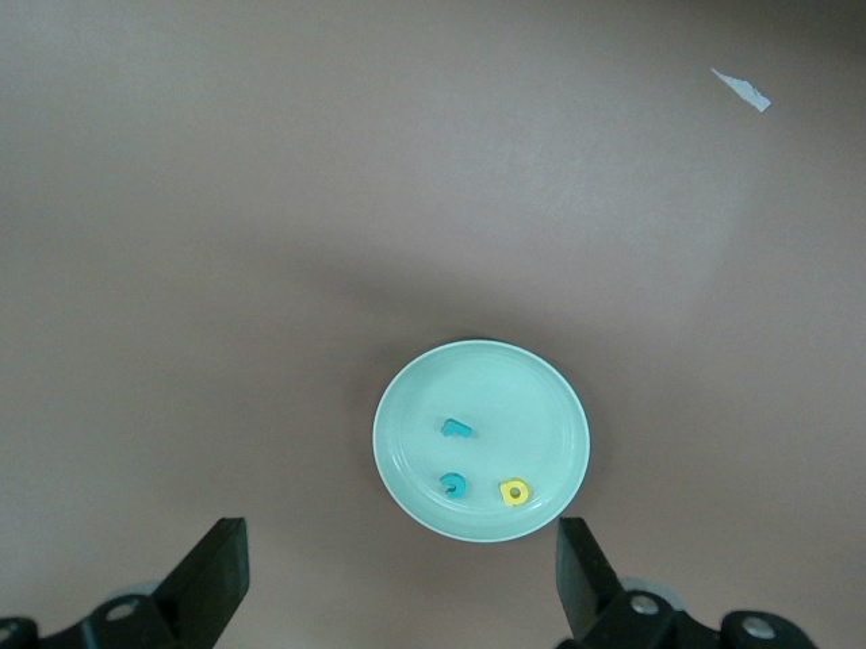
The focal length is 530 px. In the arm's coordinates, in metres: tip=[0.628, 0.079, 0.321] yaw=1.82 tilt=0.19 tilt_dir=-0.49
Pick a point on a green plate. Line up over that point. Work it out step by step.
Green plate: at (406, 407)
Spot straight below the gripper: (472, 316)
Offset right in the image ≈ -0.062 m
Offset up in the image ≈ -0.086 m
Image right, in the arm's axes = (cos(yaw), sin(yaw)) = (cos(1.82), sin(1.82)) = (-0.247, 0.969)
Image up, in the arm's axes = (-sin(yaw), cos(yaw)) = (-0.969, -0.247)
Move = offset right · image right + offset up · image up = -0.062 · (-0.247, 0.969) + (-0.086) · (-0.969, -0.247) = (0.099, -0.039) m
New position = tip + move = (0.628, 0.079) + (0.099, -0.039) = (0.727, 0.040) m
Length of the move = √(0.099² + (-0.039)²) = 0.106 m
Lined up to begin with (within 0.02 m)? 0.106 ≥ 0.02, so no
